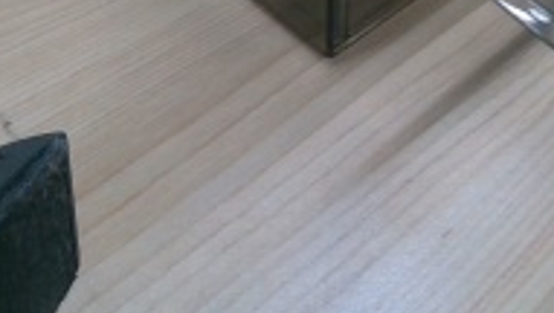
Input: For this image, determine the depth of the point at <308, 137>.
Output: About 20.2 cm.
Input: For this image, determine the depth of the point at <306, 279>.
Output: About 17.7 cm.
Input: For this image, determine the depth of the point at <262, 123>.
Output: About 20.5 cm.
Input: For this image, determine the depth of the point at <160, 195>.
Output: About 19.3 cm.
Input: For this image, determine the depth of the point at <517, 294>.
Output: About 17.2 cm.
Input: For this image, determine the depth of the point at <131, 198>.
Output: About 19.3 cm.
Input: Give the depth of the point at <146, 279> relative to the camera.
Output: 17.9 cm or so.
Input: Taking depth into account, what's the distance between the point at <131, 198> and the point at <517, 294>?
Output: It's about 11.4 cm.
